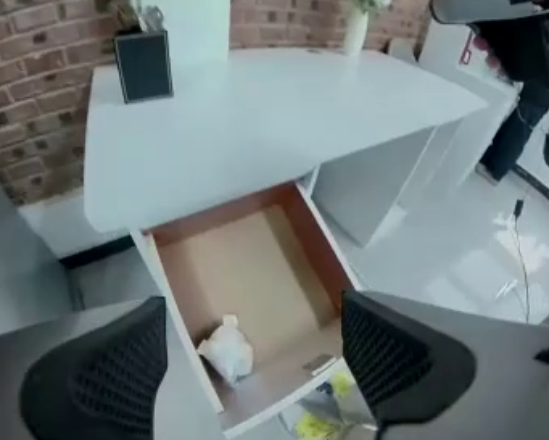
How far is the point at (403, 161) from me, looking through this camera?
0.798 meters

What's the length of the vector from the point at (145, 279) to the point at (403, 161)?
1.062 meters

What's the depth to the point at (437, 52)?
1.124 meters

